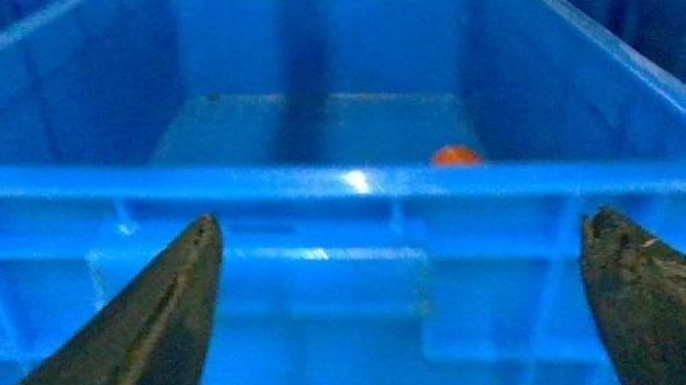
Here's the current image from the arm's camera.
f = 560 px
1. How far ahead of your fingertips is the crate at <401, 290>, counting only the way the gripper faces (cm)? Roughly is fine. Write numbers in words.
Five centimetres
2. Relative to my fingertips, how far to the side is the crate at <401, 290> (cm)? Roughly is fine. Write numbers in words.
Right: one centimetre
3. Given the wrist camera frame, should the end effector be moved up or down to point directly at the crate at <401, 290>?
Down
